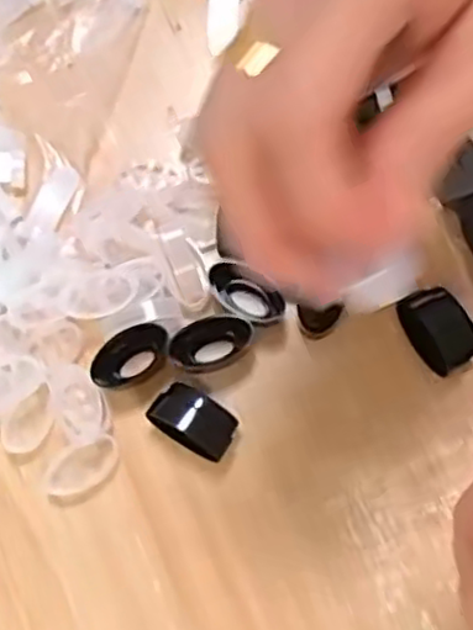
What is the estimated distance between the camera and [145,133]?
0.352 m

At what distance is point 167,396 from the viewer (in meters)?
0.310

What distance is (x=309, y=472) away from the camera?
0.312 metres

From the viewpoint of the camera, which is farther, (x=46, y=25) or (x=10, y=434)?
(x=46, y=25)

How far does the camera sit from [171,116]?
35.5 centimetres

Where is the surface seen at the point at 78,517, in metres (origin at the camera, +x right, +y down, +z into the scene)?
(-0.064, 0.082, 0.313)

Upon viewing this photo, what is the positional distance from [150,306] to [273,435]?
0.237ft

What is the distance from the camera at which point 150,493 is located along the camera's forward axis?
31.4cm

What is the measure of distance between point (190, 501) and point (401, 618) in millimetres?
92

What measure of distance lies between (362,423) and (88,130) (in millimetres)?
176

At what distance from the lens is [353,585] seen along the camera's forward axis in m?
0.300

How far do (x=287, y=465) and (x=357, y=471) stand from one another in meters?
0.028

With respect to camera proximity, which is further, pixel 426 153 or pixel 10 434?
pixel 10 434

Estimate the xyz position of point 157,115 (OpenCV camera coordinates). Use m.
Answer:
(-0.036, -0.089, 0.354)

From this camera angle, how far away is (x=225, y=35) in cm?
36.2

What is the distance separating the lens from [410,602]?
296 millimetres

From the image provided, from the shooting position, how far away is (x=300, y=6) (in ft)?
0.568

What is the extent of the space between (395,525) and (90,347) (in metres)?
0.142

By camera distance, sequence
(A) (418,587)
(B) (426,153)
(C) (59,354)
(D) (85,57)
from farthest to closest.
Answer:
1. (D) (85,57)
2. (C) (59,354)
3. (A) (418,587)
4. (B) (426,153)

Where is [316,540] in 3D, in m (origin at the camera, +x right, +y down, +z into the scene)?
(0.031, 0.088, 0.305)

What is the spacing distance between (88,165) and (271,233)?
0.192 meters

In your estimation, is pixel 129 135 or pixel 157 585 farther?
pixel 129 135

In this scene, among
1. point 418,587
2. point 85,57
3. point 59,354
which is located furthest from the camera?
point 85,57
